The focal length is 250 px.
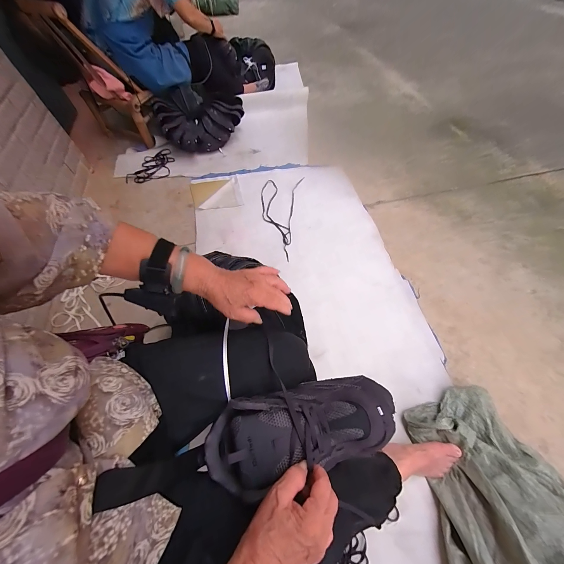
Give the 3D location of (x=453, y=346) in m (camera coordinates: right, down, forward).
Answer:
(0.554, 0.210, 0.811)

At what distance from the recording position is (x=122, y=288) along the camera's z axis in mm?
943

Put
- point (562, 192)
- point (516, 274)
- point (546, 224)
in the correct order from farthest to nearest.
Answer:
1. point (562, 192)
2. point (546, 224)
3. point (516, 274)

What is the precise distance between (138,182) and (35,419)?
135.9 centimetres

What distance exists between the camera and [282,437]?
0.328 meters

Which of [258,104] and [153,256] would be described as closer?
[153,256]

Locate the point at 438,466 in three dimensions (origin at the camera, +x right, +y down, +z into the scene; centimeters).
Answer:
(39.7, 46.7, 63.4)

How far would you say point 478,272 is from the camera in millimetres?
966

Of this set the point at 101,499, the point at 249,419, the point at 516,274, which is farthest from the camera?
the point at 516,274

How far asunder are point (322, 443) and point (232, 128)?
1453 millimetres

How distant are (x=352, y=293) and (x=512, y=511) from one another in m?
0.630

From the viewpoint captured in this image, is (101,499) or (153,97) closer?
(101,499)

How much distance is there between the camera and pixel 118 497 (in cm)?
24.2

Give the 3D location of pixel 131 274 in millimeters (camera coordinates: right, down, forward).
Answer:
(-193, -10, 322)

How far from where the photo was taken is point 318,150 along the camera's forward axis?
138.3 cm

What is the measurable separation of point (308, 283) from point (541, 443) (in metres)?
0.776

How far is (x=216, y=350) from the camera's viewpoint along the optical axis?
0.394m

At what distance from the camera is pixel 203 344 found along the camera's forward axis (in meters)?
0.407

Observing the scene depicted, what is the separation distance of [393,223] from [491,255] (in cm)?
39.1

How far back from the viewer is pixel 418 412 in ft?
2.264

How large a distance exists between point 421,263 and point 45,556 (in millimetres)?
1122

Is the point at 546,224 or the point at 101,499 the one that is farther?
the point at 546,224

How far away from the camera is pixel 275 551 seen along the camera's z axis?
0.243 meters
